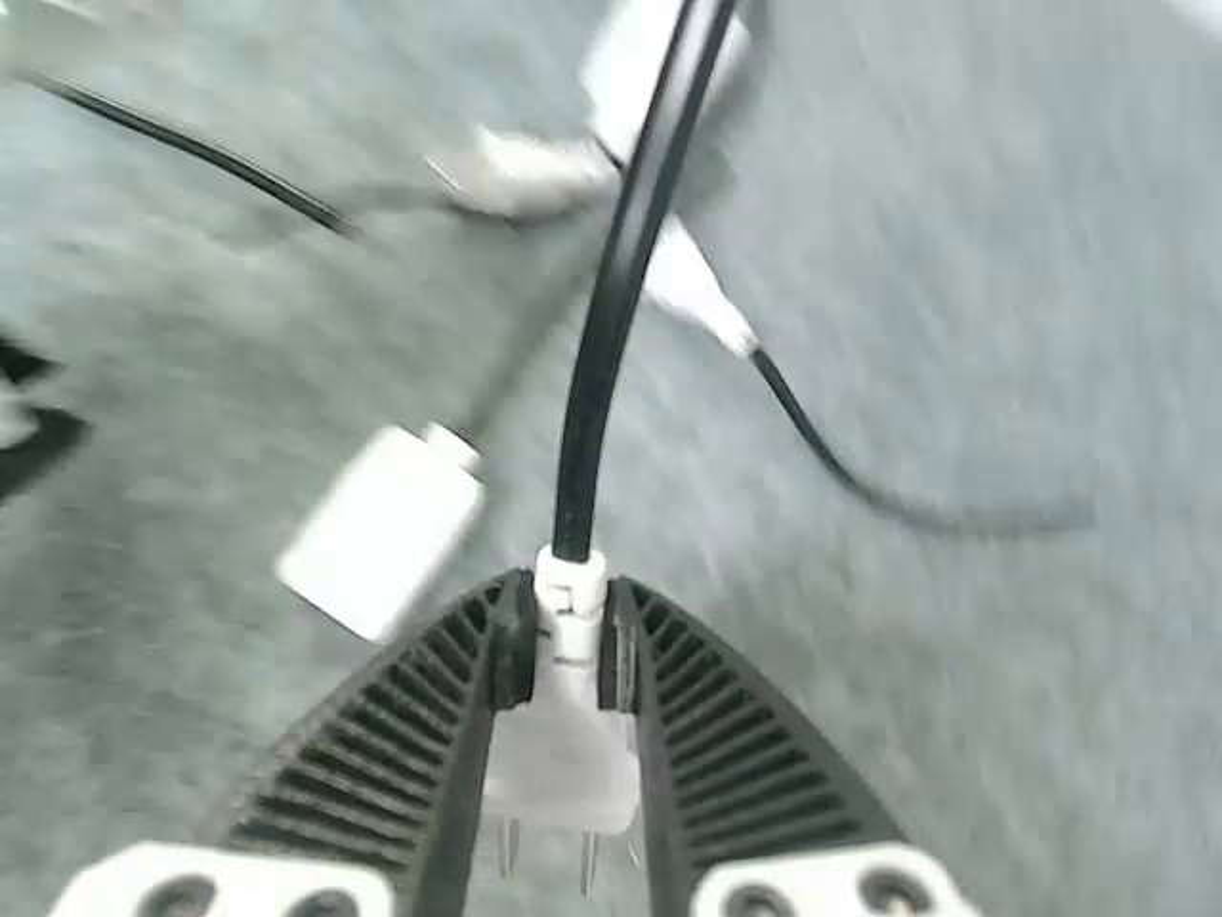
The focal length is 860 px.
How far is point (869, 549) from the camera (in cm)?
26.4
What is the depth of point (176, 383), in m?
0.237
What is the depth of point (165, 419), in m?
0.234
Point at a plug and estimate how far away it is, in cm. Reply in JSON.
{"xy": [405, 501], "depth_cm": 22.9}
